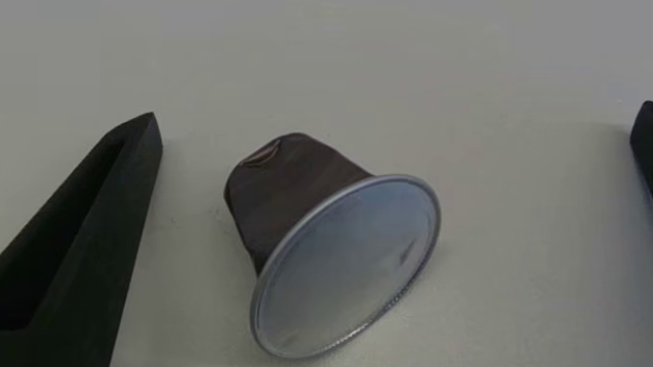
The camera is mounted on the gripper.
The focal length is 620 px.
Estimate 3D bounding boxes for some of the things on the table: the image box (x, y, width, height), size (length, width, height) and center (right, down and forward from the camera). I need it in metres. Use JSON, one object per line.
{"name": "brown coffee capsule", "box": [224, 134, 216, 224], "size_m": [0.034, 0.030, 0.033], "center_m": [-0.001, 0.008, 0.104]}

